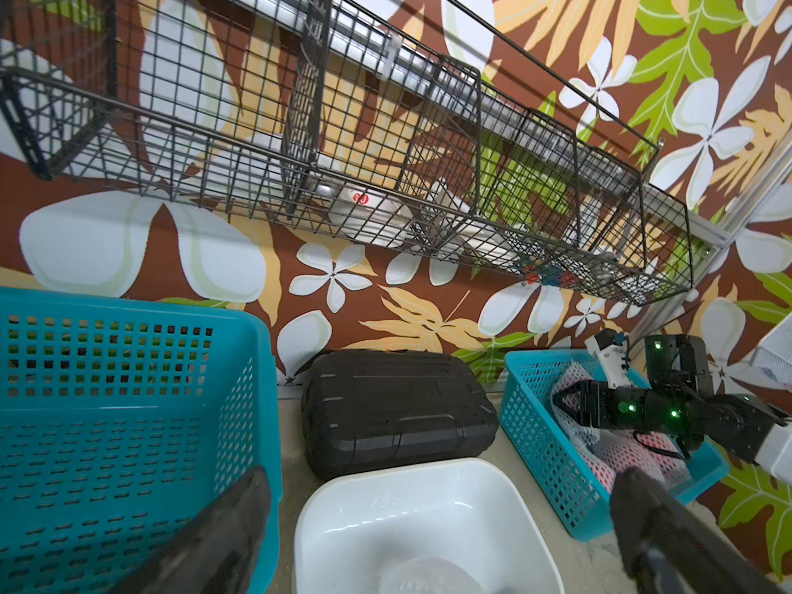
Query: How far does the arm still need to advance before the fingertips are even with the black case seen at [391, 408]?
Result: around 25.4 centimetres
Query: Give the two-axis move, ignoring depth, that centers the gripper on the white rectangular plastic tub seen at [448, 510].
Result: right by 0.5 centimetres / down by 32.2 centimetres
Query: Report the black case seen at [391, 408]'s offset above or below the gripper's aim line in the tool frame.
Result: down by 22.3 centimetres
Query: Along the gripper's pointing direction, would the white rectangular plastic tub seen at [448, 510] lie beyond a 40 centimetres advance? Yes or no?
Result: no
